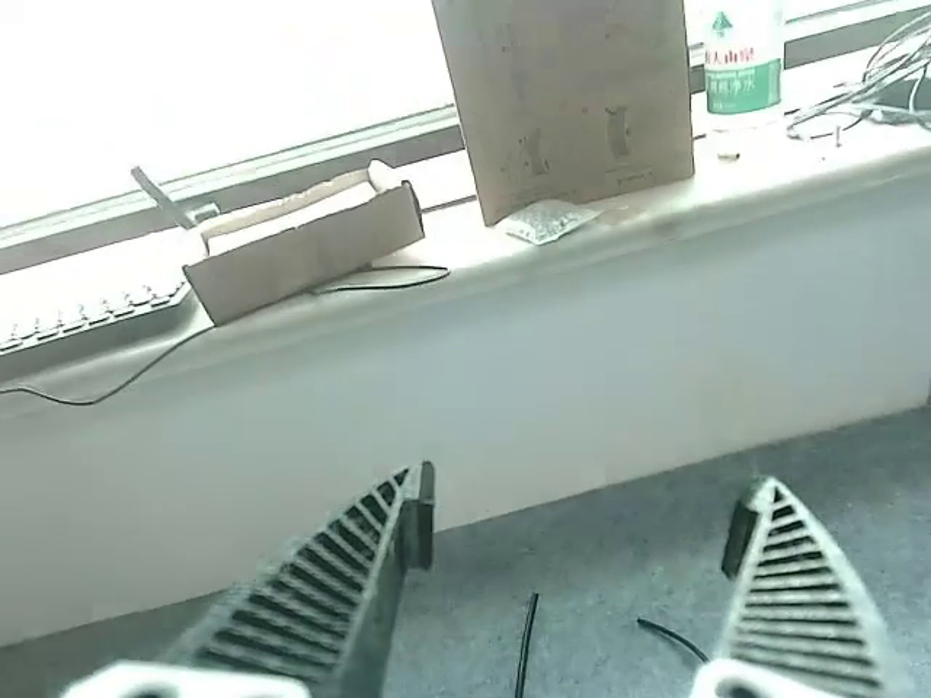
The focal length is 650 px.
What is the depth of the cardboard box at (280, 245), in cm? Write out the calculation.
Actual size ≈ 17.0 cm
Opposite edges: (190, 282), (411, 193)
Size in pixels = √((411 − 190)² + (282 − 193)²) = 238 px
Depth = focal length × actual size ÷ size in pixels = 650 × 17.0 ÷ 238 = 46.4 cm
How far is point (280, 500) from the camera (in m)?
0.610
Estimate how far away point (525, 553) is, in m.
0.567
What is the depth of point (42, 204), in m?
0.756
